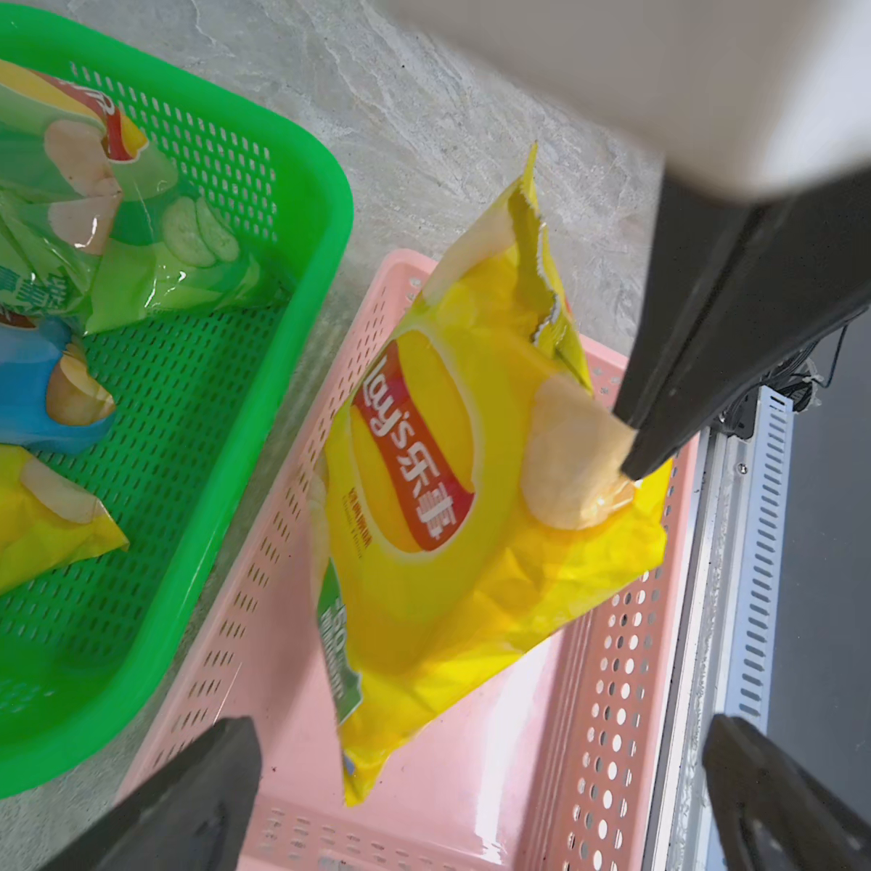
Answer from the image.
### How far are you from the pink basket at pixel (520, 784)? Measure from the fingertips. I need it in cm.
28 cm

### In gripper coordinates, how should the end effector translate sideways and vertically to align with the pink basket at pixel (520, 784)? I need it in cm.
right: 2 cm; down: 24 cm

